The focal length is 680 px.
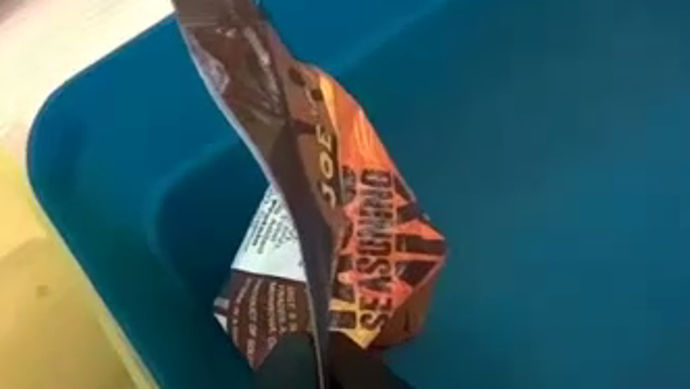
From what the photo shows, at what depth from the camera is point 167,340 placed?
0.487 feet

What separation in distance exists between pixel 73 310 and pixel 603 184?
0.162 meters

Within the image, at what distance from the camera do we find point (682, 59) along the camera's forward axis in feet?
0.729

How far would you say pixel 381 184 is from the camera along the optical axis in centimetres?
12.9

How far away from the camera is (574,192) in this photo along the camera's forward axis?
21.0 centimetres

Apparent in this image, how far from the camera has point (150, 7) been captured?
0.216 metres

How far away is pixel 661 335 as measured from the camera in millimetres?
202

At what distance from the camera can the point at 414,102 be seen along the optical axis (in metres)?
0.214

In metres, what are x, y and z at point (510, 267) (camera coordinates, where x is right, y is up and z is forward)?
(0.047, -0.022, 0.204)

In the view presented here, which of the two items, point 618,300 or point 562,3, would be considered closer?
point 618,300

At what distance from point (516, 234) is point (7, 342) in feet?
0.509

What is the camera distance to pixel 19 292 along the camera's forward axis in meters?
0.191

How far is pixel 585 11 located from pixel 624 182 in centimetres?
5.5

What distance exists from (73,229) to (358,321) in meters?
0.063

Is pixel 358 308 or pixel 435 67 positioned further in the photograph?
pixel 435 67

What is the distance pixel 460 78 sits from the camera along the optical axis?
0.217m

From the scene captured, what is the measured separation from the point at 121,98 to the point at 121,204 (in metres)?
0.041

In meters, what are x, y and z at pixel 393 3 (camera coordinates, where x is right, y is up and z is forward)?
(0.014, 0.057, 0.209)

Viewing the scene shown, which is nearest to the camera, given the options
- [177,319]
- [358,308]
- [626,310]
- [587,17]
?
[358,308]

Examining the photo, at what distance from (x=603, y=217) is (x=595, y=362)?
42 mm

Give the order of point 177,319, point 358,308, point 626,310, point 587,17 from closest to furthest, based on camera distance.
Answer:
point 358,308 → point 177,319 → point 626,310 → point 587,17

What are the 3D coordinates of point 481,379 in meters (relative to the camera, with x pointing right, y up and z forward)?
(0.038, -0.053, 0.196)
